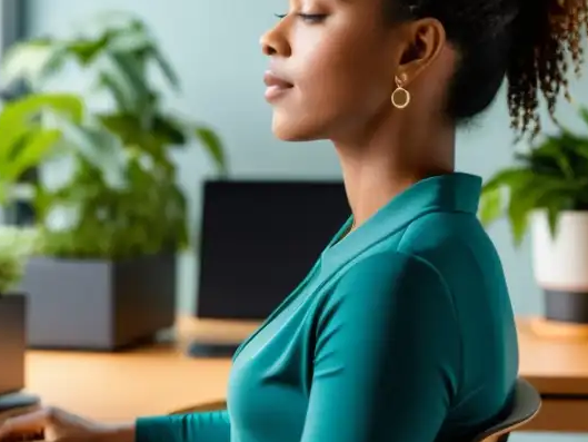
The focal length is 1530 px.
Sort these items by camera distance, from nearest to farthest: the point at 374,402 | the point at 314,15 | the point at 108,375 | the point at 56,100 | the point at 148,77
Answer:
the point at 374,402 < the point at 314,15 < the point at 108,375 < the point at 56,100 < the point at 148,77

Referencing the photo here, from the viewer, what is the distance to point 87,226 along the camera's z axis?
297cm

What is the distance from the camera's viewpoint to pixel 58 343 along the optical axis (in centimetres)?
287

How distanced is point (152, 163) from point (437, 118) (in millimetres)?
1904

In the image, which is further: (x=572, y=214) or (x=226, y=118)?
(x=226, y=118)

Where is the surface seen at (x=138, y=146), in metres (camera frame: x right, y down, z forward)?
(-0.34, -0.16, 3.30)

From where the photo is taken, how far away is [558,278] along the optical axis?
3031mm

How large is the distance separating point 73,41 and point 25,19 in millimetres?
775

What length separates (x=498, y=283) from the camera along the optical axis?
147 centimetres

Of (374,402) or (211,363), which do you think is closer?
(374,402)

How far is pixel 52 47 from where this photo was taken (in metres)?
3.32

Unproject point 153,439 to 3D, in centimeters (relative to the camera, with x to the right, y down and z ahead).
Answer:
(-17, 27, 190)

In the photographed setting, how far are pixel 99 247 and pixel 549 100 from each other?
1413 millimetres

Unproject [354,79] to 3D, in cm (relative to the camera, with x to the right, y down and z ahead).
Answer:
(6, -14, 152)

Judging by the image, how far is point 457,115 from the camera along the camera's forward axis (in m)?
1.56

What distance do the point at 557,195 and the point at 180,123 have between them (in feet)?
2.87

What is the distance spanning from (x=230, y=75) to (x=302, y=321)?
100 inches

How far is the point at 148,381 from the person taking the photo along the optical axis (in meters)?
2.53

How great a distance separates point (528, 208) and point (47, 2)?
160 cm

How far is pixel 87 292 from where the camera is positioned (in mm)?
2851

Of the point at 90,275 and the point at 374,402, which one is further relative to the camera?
the point at 90,275

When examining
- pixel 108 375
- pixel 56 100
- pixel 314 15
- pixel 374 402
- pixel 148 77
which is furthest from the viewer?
pixel 148 77

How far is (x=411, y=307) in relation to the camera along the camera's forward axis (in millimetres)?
1338
